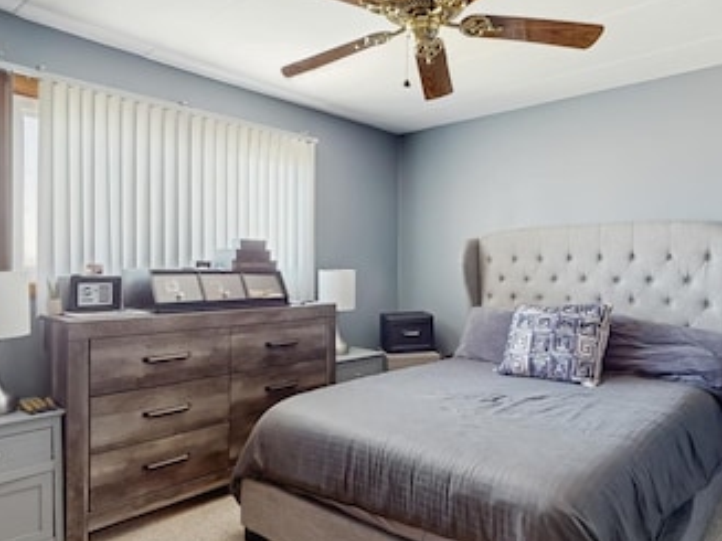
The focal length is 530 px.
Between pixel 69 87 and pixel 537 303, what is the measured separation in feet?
10.1

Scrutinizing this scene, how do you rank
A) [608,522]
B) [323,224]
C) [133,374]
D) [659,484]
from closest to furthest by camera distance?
[608,522] → [659,484] → [133,374] → [323,224]

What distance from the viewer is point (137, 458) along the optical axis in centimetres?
261

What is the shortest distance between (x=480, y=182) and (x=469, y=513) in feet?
9.95

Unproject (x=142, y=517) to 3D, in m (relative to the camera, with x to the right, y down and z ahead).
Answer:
(-1.08, 1.24, 2.75)

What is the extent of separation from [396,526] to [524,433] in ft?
1.85

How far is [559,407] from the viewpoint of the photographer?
2280 millimetres

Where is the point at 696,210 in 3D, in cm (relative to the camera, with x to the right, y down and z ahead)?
(208, -37, 318)

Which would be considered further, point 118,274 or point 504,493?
point 118,274

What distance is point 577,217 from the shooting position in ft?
12.1

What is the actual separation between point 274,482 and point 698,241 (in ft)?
8.71

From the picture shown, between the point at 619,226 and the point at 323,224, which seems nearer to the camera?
the point at 619,226

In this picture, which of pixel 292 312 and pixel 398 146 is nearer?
pixel 292 312

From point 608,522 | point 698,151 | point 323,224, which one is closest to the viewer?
point 608,522

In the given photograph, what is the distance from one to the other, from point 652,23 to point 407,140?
2414mm

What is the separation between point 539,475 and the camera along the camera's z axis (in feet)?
5.18

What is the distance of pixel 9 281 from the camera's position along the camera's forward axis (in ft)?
7.50

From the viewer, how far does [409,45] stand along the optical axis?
9.34ft

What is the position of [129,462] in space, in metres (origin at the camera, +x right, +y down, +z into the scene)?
(-1.08, 0.90, 2.58)

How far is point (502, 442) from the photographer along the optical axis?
6.04 ft

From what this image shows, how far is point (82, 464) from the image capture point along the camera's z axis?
243 centimetres

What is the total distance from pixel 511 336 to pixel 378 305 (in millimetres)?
1698

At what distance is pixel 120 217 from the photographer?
3.08 m
